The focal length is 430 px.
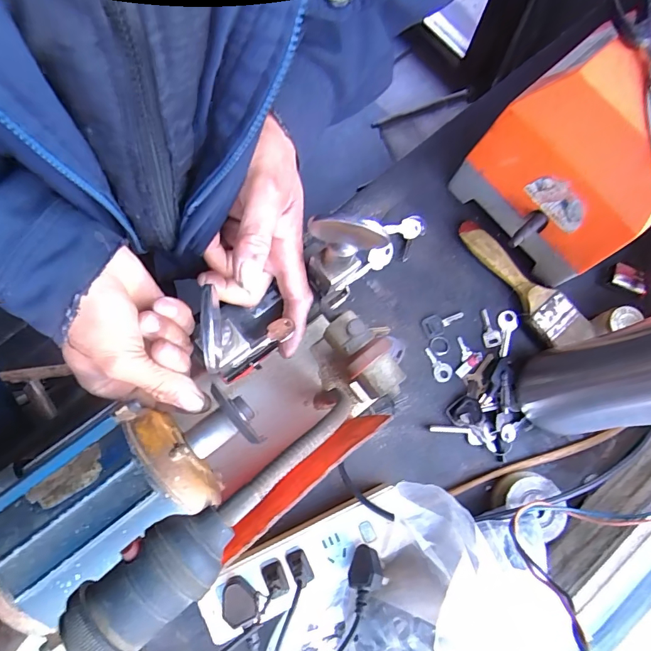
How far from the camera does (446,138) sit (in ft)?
1.60

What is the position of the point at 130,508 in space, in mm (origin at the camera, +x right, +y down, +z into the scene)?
(-111, 104, 238)

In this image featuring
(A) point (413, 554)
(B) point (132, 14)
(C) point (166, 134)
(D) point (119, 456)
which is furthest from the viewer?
(A) point (413, 554)

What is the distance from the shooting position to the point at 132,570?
171 mm

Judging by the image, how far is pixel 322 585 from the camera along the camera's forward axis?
1.173ft

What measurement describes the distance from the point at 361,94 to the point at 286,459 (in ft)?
0.91

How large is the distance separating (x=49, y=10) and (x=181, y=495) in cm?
23.0

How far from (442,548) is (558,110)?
438 mm

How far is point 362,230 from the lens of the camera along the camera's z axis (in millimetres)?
272

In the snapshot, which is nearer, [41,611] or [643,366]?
[41,611]

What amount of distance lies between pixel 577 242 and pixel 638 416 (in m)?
0.17

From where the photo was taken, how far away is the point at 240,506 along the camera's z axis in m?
0.20

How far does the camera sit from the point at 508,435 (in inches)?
16.73

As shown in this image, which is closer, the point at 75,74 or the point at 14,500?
the point at 75,74

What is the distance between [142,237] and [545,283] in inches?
15.30

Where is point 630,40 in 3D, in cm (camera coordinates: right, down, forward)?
(26.4, -24.5, 40.0)

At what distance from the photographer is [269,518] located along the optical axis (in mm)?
266

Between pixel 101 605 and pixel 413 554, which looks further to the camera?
pixel 413 554

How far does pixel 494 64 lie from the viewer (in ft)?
3.83

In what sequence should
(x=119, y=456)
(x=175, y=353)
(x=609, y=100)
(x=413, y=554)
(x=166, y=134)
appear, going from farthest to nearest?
(x=609, y=100), (x=413, y=554), (x=175, y=353), (x=119, y=456), (x=166, y=134)

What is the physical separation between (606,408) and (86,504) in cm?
37.5

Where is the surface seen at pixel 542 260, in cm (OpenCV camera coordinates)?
(22.1, -6.4, 45.3)

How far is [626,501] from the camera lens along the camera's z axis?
397 mm
